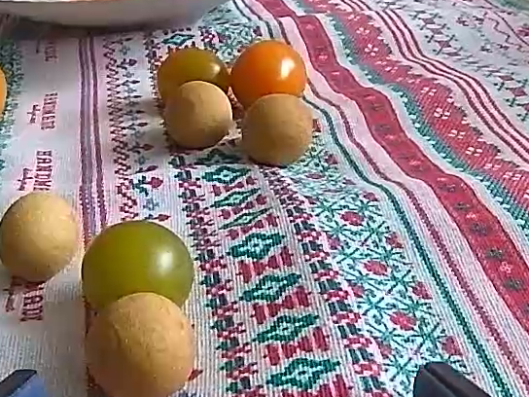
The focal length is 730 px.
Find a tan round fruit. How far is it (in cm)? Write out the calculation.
Pixel: (138, 348)
Edges: (85, 348), (193, 348)
Apparent size = 193 - 85 = 108 px
Real size: about 2.5 cm
Distance from the camera = focal length * real size / apparent size = 730 * 2.5 / 108 = 16.9 cm
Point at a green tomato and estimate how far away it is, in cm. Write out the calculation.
Pixel: (138, 256)
Edges: (82, 266), (193, 262)
Apparent size = sqrt((193 - 82)^2 + (266 - 262)^2) = 111 px
Real size: about 2.9 cm
Distance from the camera = focal length * real size / apparent size = 730 * 2.9 / 111 = 19.1 cm
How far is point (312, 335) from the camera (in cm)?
17.9
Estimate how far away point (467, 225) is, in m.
0.217
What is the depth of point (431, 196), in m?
0.231
